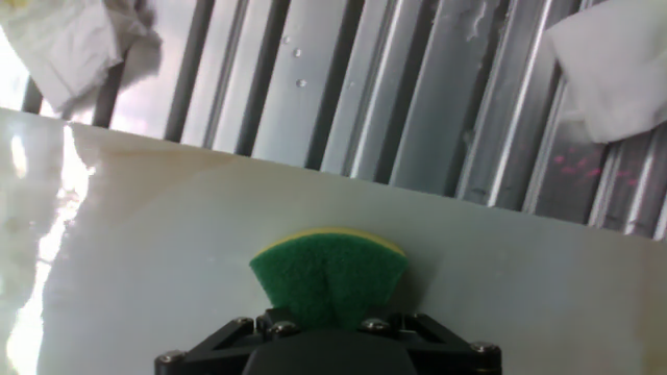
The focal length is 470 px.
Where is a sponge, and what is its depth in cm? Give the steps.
Position in the image: (327, 271)
Opposite edges: (258, 279), (398, 279)
Apparent size = 398 - 258 = 140 px
True size ≈ 5.4 cm
Distance from the camera = focal length * true size / apparent size = 470 * 5.4 / 140 = 18.1 cm
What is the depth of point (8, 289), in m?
0.266
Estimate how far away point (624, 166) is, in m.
0.266
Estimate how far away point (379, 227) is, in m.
0.266
